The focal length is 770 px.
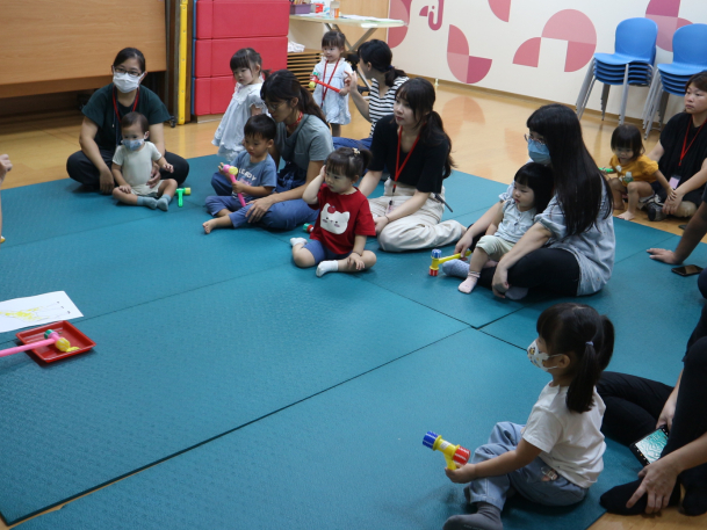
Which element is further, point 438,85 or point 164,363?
point 438,85

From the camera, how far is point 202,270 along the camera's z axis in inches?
148

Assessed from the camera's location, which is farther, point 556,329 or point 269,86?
point 269,86

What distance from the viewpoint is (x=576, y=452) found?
2.20m

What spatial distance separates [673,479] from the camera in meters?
2.28

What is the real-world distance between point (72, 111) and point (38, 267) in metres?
3.94

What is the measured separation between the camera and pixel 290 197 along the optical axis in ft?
14.4

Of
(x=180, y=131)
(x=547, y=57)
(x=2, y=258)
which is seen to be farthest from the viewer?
(x=547, y=57)

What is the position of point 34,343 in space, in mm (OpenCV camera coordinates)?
(-1218, 300, 2905)

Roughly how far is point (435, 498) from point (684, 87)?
571cm

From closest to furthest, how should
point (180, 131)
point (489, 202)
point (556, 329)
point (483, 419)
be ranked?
1. point (556, 329)
2. point (483, 419)
3. point (489, 202)
4. point (180, 131)

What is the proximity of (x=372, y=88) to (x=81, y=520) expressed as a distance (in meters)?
4.02

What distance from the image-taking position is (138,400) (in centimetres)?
266

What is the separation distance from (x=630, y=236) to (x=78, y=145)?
4164mm

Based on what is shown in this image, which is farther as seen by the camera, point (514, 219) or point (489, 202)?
point (489, 202)

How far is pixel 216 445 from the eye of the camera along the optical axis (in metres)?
2.46

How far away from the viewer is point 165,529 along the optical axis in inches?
82.6

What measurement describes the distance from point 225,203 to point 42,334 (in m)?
1.74

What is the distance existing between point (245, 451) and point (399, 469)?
19.1 inches

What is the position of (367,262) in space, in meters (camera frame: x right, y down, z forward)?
(0.07, -0.01, 3.86)

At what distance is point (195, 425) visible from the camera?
8.38 ft

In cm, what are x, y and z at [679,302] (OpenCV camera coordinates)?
(158, 18, 380)

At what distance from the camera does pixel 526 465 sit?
2.23m
